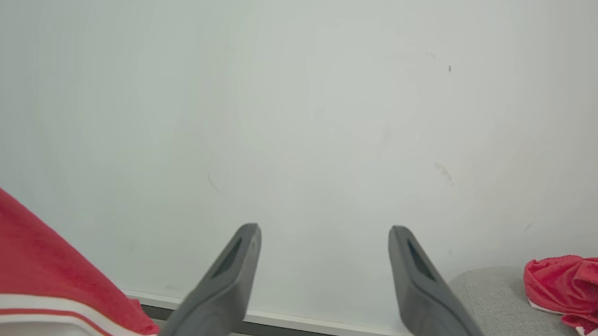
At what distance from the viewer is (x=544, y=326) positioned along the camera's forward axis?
11.65 inches

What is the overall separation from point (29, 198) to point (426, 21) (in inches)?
35.42

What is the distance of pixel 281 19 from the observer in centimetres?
54.3

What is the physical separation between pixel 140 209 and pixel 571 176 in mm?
816

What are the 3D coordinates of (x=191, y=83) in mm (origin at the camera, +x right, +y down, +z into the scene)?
(-188, -145, 607)

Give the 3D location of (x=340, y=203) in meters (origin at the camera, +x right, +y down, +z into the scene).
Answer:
(0.074, 0.065, 0.598)

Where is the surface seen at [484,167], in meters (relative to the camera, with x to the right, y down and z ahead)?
(0.306, -0.002, 0.520)

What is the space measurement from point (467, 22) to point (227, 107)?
15.98 inches

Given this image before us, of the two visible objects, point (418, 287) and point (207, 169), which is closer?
point (418, 287)

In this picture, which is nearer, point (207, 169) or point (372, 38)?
point (372, 38)

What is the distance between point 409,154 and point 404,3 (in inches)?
8.86

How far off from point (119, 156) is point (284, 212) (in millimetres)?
351

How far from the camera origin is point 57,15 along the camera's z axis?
24.98 inches

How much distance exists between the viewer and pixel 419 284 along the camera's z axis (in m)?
0.08

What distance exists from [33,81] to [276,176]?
1.695ft

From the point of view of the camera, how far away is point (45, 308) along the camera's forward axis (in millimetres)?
202

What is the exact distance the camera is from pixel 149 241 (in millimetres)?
727

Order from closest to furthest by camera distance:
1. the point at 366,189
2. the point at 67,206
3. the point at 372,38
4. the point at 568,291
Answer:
the point at 568,291, the point at 372,38, the point at 366,189, the point at 67,206

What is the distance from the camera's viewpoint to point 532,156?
496 mm

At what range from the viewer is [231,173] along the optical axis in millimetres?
636

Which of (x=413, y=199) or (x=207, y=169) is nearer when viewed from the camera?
(x=413, y=199)

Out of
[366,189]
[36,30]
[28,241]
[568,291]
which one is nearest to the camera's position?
[28,241]

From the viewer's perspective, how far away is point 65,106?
0.68 meters
